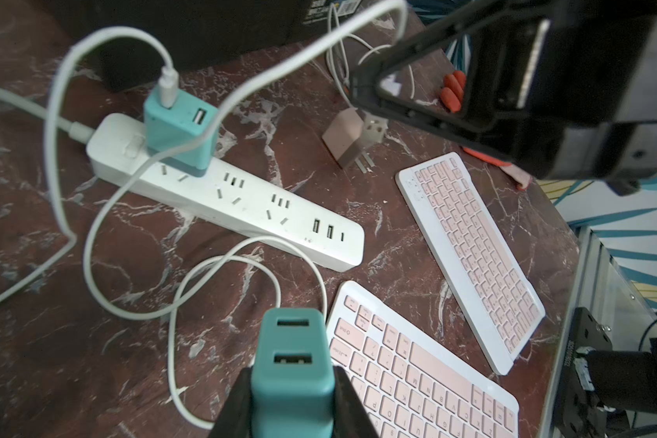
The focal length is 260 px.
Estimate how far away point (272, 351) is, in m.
0.089
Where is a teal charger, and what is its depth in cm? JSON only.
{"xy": [293, 370], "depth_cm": 8.1}
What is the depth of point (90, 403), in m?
0.154
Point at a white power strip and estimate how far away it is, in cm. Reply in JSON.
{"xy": [228, 197], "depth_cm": 20.3}
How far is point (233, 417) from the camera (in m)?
0.065
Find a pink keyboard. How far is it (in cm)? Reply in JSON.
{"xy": [496, 296], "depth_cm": 33.2}
